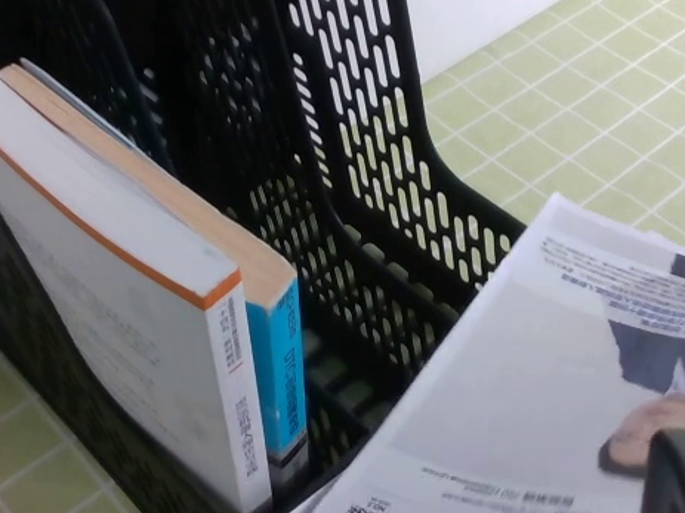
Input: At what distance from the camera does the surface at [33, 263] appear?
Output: 40.3 centimeters
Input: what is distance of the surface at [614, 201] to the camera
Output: 72.0 centimeters
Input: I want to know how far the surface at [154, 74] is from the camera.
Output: 58.2 centimeters
